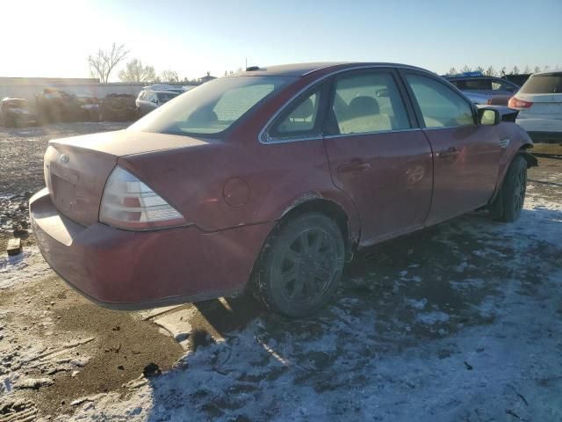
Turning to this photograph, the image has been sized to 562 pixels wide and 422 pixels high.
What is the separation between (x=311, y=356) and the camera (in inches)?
97.3

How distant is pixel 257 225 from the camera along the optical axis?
95.3 inches

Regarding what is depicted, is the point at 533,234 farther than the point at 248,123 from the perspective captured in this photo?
Yes

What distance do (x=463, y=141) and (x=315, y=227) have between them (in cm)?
185

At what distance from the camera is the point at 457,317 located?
285 centimetres

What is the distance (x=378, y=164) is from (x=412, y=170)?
40 centimetres

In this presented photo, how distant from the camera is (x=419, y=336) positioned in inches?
104

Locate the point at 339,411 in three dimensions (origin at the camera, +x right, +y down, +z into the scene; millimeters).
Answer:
(279, 953, 2043)

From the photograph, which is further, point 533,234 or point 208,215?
point 533,234

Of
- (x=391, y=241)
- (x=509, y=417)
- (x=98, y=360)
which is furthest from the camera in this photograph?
(x=391, y=241)

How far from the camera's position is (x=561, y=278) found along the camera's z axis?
11.1 feet

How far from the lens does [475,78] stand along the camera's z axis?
14.5 metres

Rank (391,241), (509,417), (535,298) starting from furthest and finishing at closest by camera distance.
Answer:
(391,241), (535,298), (509,417)

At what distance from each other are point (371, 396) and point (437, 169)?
2022 millimetres

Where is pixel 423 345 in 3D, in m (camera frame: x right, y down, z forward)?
(0.85, 0.80, 2.55)

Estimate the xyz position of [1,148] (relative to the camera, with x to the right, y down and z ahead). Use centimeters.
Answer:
(-802, -180, 1228)

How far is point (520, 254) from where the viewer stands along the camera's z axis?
387 centimetres

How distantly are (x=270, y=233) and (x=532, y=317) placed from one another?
1.85 meters

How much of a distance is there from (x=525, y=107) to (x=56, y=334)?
30.3ft

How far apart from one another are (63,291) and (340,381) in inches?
89.3

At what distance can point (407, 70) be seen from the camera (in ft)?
11.6

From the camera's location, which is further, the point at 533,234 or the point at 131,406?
the point at 533,234

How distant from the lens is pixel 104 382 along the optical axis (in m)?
2.29
